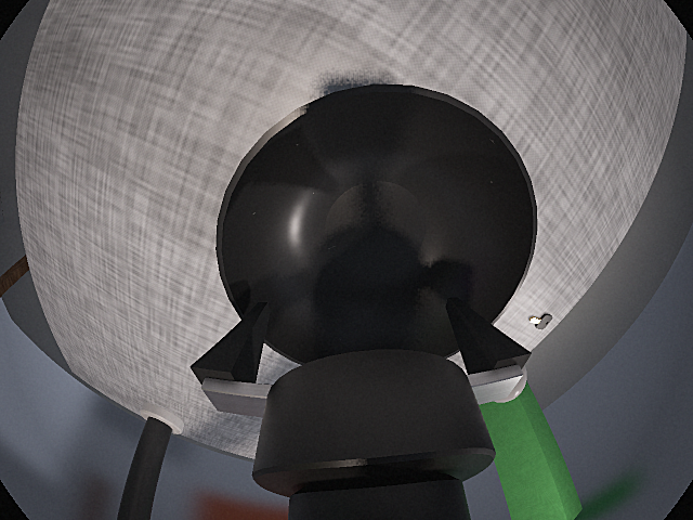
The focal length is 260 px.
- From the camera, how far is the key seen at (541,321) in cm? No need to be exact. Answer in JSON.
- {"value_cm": 22}
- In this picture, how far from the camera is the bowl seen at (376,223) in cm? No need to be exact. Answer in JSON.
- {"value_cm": 16}
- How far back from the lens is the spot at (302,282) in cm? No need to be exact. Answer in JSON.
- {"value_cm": 16}
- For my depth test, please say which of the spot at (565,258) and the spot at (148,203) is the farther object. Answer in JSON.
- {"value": "spot at (565,258)"}
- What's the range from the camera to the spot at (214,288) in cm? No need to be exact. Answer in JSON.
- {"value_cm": 18}
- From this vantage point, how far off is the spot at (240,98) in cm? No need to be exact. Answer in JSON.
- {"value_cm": 12}
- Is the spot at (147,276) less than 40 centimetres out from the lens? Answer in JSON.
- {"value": true}
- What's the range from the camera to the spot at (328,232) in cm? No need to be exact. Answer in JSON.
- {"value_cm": 16}
